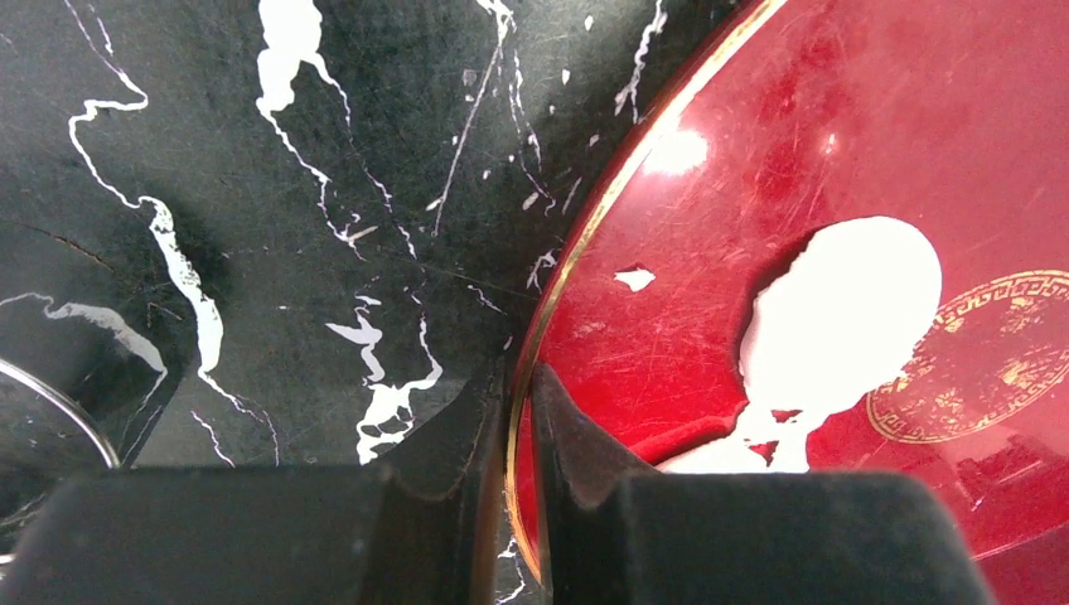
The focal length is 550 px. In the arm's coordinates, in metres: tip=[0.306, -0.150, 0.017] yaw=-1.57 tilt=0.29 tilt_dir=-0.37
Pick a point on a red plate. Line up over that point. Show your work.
Red plate: pixel (862, 107)
Going straight down, the gripper lands at: (515, 370)
Error right in the picture ≈ 0.077 m
Error up in the picture ≈ 0.069 m
Picture right, in the arm's axes = (cos(yaw), sin(yaw)) = (cos(-1.57), sin(-1.57)) = (0.001, -1.000)
Picture up, in the arm's axes = (-sin(yaw), cos(yaw)) = (1.000, 0.001)
Move = error right × picture right + error up × picture up = 0.077 × (0.001, -1.000) + 0.069 × (1.000, 0.001) = (0.069, -0.077) m
New position = tip + move = (0.306, -0.150) + (0.069, -0.077) = (0.375, -0.227) m
Length of the move = √(0.069² + (-0.077)²) = 0.103 m
Lined up to begin with (within 0.02 m)? 0.103 ≥ 0.02, so no
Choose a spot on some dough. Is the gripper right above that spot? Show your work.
Dough: pixel (843, 314)
Going straight down, the gripper lands at: (515, 370)
Error right in the picture ≈ 0.091 m
Error up in the picture ≈ 0.013 m
Picture right, in the arm's axes = (cos(yaw), sin(yaw)) = (cos(-1.57), sin(-1.57)) = (0.001, -1.000)
Picture up, in the arm's axes = (-sin(yaw), cos(yaw)) = (1.000, 0.001)
Move = error right × picture right + error up × picture up = 0.091 × (0.001, -1.000) + 0.013 × (1.000, 0.001) = (0.013, -0.091) m
New position = tip + move = (0.306, -0.150) + (0.013, -0.091) = (0.319, -0.241) m
Length of the move = √(0.013² + (-0.091)²) = 0.092 m
Lined up (within 0.02 m)? 0.092 ≥ 0.02, so no
